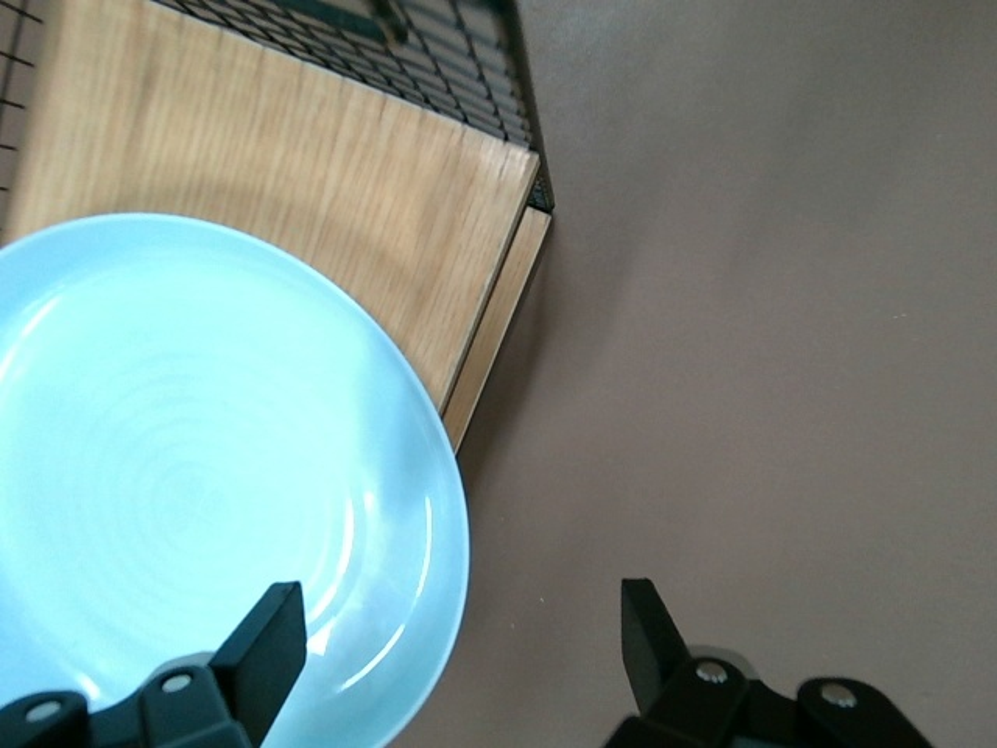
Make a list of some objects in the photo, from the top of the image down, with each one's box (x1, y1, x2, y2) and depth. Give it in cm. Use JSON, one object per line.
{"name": "black wire mesh basket", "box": [0, 0, 555, 231], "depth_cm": 11.6}
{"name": "wooden box", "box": [3, 0, 550, 449], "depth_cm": 17.3}
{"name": "light blue plate", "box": [0, 215, 469, 748], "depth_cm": 18.5}

